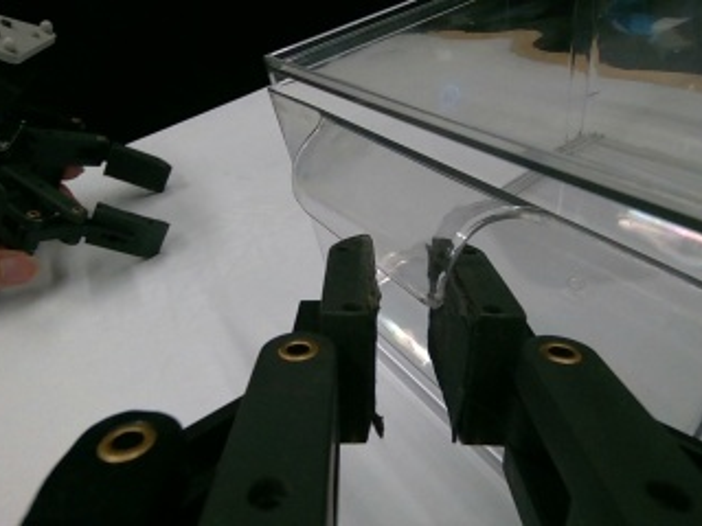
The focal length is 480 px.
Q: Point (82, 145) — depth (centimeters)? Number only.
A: 31.3
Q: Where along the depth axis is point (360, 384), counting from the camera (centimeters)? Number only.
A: 8.0
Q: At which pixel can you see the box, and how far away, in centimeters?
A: (580, 132), 28.8cm
